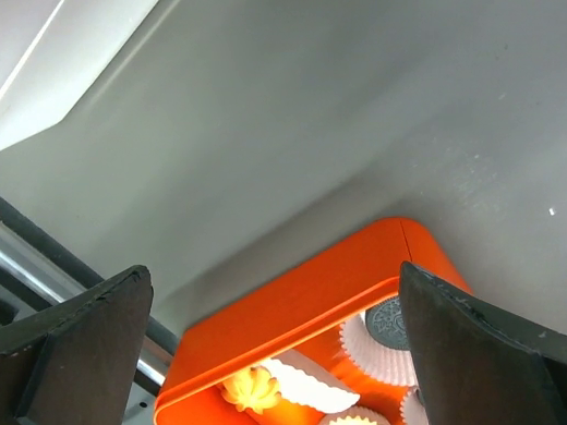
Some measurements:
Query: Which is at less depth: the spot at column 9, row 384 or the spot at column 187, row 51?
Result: The spot at column 9, row 384
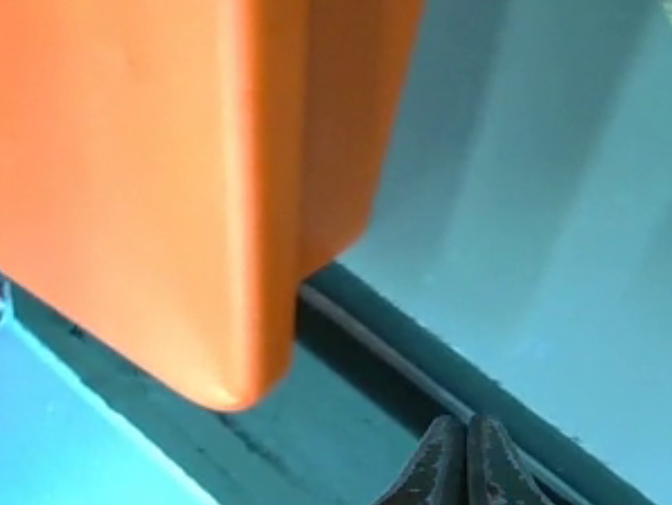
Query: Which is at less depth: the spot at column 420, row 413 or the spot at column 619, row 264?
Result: The spot at column 619, row 264
